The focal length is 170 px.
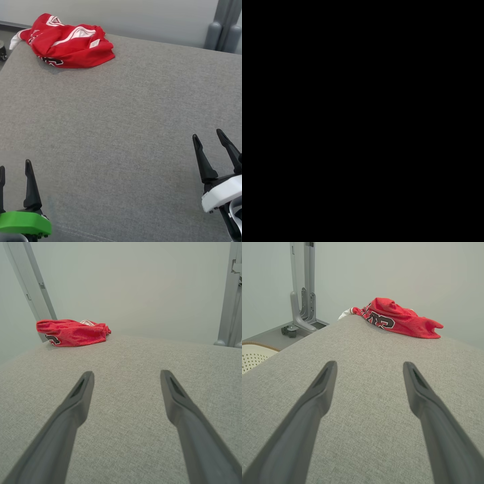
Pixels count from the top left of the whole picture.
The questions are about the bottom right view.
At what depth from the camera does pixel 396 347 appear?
353 millimetres

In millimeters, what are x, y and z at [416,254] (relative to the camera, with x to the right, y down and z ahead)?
(219, -441, 637)

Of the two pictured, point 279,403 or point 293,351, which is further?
point 293,351

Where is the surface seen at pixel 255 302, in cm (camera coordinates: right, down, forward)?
(-47.5, -26.6, 70.3)

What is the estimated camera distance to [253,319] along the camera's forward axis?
728 millimetres

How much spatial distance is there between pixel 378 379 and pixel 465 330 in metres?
0.620

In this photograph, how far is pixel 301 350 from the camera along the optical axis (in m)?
0.317

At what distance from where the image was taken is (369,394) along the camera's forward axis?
0.245 metres

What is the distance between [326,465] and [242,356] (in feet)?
2.102

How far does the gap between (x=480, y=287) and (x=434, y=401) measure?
0.736 m

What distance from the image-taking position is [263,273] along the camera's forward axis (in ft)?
2.228

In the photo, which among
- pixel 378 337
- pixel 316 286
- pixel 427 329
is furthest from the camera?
pixel 316 286

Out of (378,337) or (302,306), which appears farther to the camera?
(302,306)

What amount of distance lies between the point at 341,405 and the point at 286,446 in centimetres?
17.2

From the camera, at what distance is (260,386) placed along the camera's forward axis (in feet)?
0.801

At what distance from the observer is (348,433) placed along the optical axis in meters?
0.200

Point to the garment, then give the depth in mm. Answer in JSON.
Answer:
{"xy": [397, 319], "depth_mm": 388}

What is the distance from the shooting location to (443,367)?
1.040 ft
